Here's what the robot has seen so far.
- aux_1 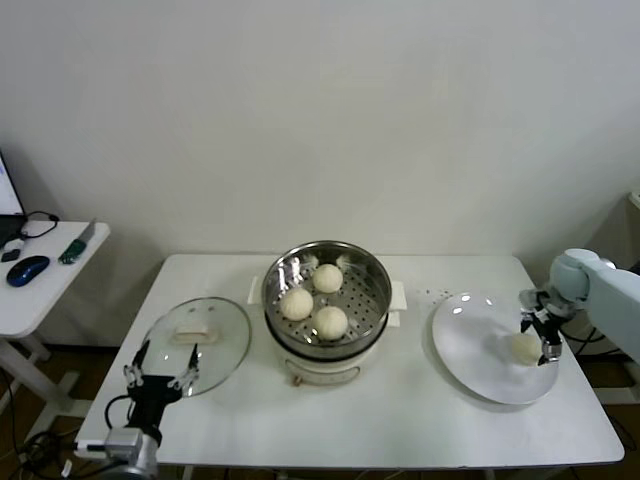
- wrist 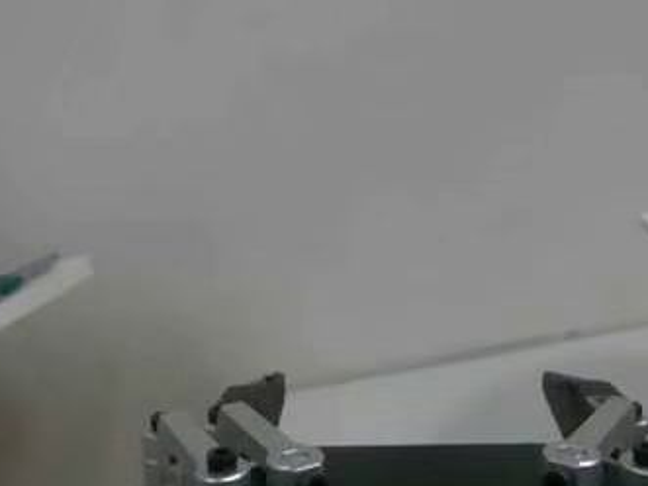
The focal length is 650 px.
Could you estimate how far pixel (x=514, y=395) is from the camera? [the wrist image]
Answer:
582 mm
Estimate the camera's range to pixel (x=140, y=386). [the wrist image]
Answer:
769 mm
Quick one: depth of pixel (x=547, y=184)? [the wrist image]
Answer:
622 mm
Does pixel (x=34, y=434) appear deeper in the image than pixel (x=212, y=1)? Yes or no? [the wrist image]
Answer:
yes
